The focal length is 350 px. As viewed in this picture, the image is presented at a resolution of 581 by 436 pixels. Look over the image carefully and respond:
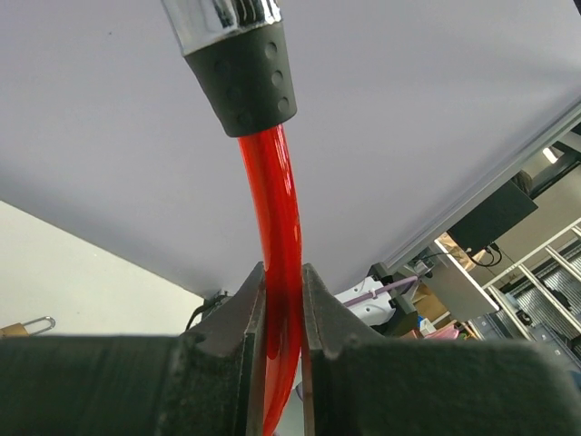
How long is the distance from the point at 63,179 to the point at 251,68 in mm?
774

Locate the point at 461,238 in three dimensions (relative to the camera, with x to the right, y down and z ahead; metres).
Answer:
(0.469, 0.043, 0.974)

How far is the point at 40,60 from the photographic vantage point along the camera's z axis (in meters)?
0.59

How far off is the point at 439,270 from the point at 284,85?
1.16 metres

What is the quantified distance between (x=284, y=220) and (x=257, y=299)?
0.02 meters

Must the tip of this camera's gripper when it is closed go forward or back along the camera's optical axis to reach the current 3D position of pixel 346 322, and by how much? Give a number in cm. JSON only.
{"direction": "back", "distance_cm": 6.4}

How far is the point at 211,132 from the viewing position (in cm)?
69.2

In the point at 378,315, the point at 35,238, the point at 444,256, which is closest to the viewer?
the point at 378,315

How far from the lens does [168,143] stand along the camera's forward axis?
0.69 metres

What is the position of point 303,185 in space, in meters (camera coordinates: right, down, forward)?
(0.024, -0.080, 0.765)

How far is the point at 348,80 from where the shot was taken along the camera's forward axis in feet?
2.12

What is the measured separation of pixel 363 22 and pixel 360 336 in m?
0.64

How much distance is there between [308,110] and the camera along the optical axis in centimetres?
66.9

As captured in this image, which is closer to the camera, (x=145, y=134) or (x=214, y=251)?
(x=145, y=134)

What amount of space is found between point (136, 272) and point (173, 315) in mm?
124

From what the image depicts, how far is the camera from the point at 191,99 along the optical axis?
0.65 metres

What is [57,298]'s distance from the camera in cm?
60.8

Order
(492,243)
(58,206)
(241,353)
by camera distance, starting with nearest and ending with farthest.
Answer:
(241,353)
(58,206)
(492,243)

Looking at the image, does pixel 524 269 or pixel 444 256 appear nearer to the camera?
pixel 444 256

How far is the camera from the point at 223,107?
3.54 inches

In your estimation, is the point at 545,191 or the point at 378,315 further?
the point at 545,191

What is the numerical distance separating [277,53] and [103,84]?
0.66 m

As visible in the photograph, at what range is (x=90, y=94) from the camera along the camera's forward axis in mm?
629

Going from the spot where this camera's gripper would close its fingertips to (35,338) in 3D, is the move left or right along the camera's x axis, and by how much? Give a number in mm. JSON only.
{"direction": "left", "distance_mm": 22}

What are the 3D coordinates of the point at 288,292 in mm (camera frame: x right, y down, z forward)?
(-1, 22, 113)

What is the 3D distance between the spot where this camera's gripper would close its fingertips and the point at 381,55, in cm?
59.9

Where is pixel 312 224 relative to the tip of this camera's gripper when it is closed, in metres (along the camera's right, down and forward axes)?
(0.051, -0.014, 0.678)
